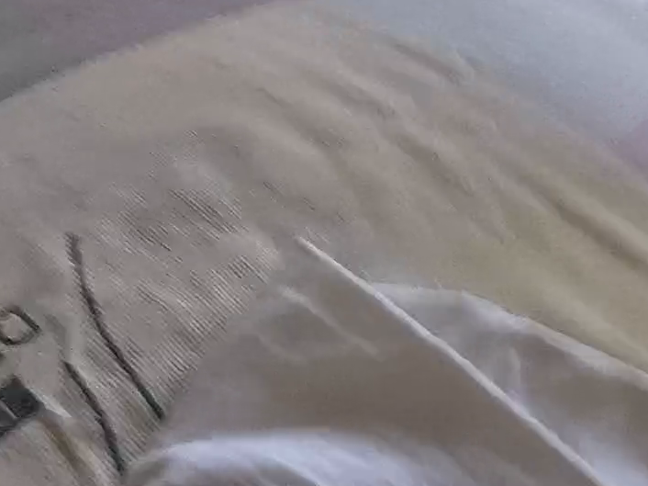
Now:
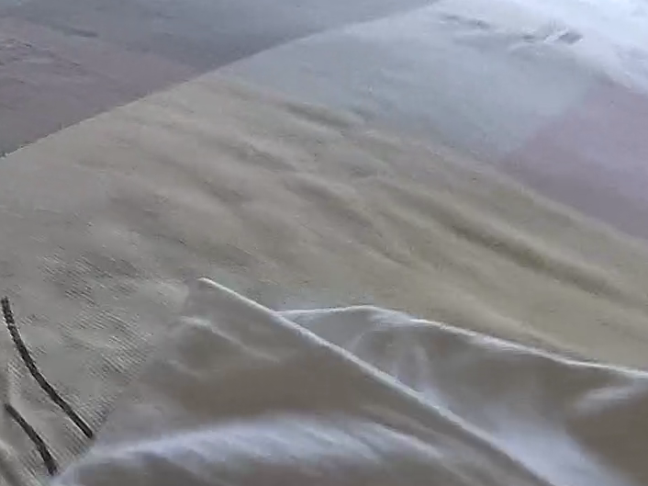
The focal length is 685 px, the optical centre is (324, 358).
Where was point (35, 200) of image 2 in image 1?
[114, 121]
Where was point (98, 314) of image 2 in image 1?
[174, 265]
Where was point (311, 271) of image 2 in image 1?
[407, 242]
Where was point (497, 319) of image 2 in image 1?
[593, 325]
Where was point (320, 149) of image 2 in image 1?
[426, 98]
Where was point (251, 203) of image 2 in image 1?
[349, 152]
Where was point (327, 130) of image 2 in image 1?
[434, 77]
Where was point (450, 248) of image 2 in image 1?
[553, 234]
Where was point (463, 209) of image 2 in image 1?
[570, 190]
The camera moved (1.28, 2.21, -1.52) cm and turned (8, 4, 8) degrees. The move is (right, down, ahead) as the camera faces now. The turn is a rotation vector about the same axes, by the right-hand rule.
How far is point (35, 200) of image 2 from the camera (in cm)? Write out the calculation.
In image 1: (114, 121)
Lens distortion: too large to triangulate
Estimated depth ≈ 26.2 cm
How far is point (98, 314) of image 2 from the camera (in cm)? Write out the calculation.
In image 1: (174, 265)
Lens distortion: too large to triangulate
Estimated depth ≈ 21.7 cm
